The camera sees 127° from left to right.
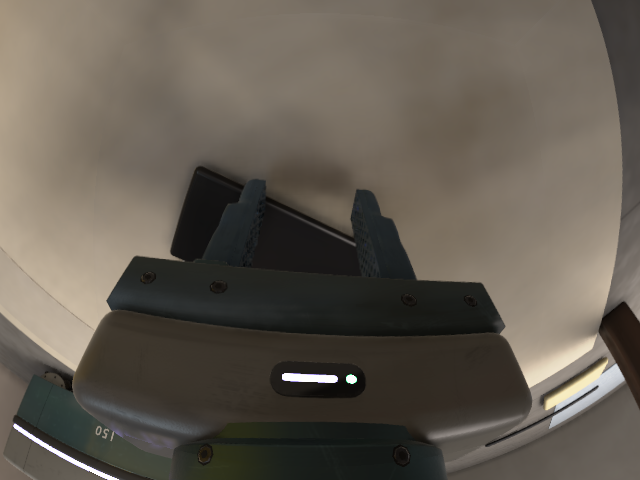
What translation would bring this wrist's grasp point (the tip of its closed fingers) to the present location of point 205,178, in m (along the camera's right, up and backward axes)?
(-0.064, 0.014, -0.002)

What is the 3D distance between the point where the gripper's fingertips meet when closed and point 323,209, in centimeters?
2.8

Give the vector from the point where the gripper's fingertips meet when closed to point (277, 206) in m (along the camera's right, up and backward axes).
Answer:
(-0.021, -0.002, -0.016)

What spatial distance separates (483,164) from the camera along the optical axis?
0.555 ft

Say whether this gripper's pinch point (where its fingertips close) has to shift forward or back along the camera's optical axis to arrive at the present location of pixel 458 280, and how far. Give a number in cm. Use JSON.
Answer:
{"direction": "forward", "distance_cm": 7.1}

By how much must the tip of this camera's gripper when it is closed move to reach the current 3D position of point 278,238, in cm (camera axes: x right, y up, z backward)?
(-2.2, -2.2, -3.0)

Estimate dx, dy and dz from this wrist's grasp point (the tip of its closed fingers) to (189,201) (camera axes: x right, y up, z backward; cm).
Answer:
(-7.8, 0.2, -1.0)

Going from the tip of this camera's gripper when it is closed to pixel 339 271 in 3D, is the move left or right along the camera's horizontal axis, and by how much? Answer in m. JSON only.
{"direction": "right", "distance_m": 0.020}

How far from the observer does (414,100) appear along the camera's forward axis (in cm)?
14.6

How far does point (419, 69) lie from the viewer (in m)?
0.135

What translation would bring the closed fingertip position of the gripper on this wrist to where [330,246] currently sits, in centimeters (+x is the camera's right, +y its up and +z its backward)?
(1.3, -2.7, -3.5)

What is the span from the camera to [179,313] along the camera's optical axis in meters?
0.061

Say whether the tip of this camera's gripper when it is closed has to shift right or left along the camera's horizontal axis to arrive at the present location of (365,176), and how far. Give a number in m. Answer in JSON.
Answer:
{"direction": "right", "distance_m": 0.034}

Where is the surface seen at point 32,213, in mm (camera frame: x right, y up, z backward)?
(-274, 25, -176)

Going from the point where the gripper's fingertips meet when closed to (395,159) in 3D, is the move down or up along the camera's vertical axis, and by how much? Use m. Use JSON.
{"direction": "up", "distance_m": 0.026}

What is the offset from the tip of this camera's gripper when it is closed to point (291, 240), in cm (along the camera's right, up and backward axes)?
(-1.3, -2.3, -3.1)

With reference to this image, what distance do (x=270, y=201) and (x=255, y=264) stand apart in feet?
0.173

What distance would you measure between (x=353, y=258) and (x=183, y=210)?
122 mm

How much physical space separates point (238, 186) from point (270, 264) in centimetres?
6.3

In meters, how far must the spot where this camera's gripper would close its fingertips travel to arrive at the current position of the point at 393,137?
0.062
